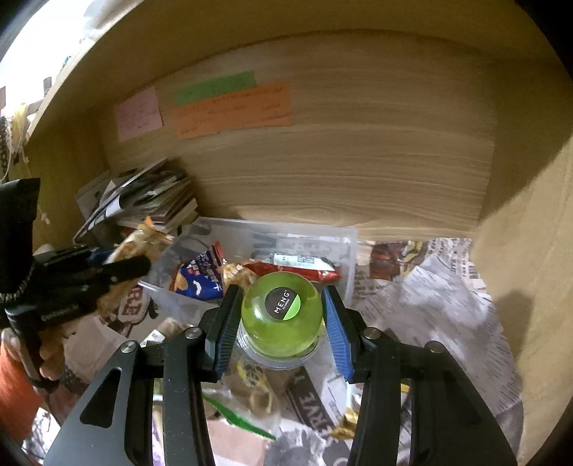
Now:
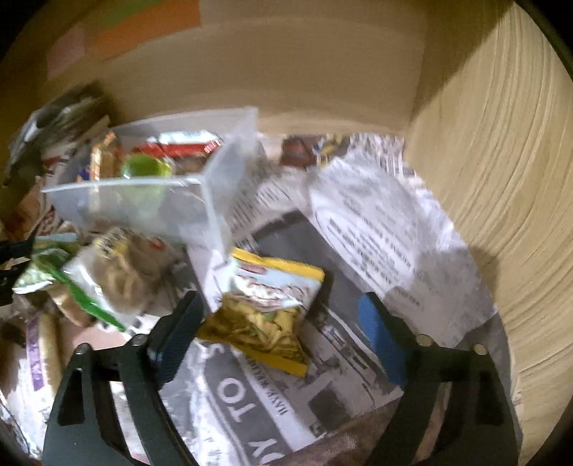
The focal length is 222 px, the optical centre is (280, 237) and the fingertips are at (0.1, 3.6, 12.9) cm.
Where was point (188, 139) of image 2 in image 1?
[302, 264]
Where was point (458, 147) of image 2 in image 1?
[517, 261]
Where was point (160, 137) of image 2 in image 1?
[274, 257]
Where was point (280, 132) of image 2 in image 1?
[368, 238]
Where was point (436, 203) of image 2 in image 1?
[492, 305]
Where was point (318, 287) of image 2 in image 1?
[405, 397]
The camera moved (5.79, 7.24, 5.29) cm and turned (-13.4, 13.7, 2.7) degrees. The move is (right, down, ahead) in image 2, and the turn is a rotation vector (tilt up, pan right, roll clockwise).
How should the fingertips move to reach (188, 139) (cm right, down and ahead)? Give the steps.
Same point in image 1: (302, 264)
Lens distortion: too large to triangulate
Depth: about 19.6 cm
Right of the camera: about -9.3 cm
Down from the camera: about -10.0 cm
From the fingertips = (right, down, depth) - fingertips = (-9.3, -10.0, 19.6) - (0.1, 3.6, 12.9) = (-9.4, -13.6, 6.7) cm
Between the fingers? no
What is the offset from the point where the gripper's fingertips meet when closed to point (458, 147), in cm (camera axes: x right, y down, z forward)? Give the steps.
Same point in image 1: (517, 261)
Lens distortion: too large to triangulate
Depth: about 16.7 cm
Right of the camera: about 19.4 cm
Down from the camera: about -9.8 cm
From the fingertips = (right, down, depth) - fingertips = (19.4, -9.8, 16.7) - (0.1, 3.6, 12.9) = (19.3, -13.4, 3.8) cm
Between the fingers? no
